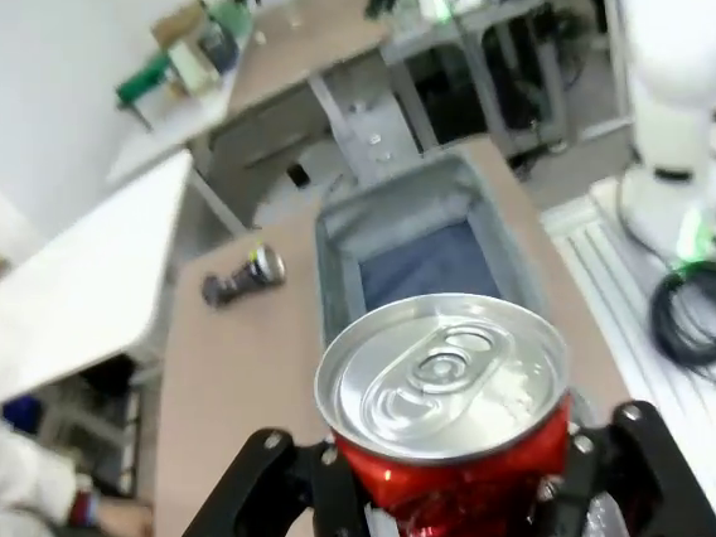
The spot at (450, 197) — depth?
60.0 cm
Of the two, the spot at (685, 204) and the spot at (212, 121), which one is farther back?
The spot at (212, 121)
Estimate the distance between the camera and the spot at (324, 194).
211.6 cm
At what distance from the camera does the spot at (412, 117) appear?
162.8 cm
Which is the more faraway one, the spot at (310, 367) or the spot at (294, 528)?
The spot at (310, 367)
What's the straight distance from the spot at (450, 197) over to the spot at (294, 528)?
45.4 cm
